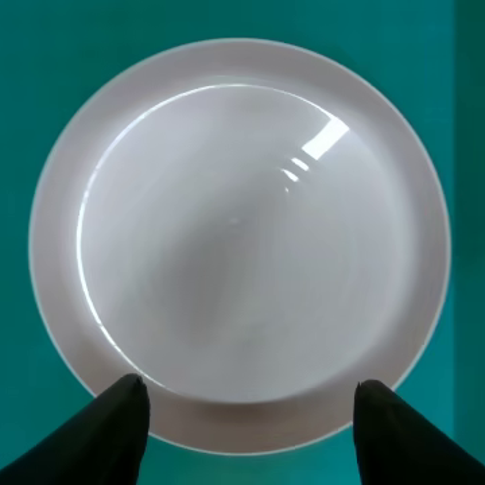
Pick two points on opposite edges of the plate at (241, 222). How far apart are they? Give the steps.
Real span ≈ 20.0 cm
Edge pixels: (68, 126), (414, 364)
Apparent span = √((414 − 68)² + (364 − 126)²) = 420 px
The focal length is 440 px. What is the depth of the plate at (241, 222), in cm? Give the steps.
Depth = focal length × real span ÷ apparent span = 440 × 20.0 ÷ 420 = 21.0 cm
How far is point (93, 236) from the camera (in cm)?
21.1
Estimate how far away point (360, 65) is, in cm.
20.5
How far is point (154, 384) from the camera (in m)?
0.22
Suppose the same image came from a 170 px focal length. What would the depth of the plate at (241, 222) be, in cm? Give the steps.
Depth = focal length × real span ÷ apparent span = 170 × 20.0 ÷ 420 = 8.1 cm
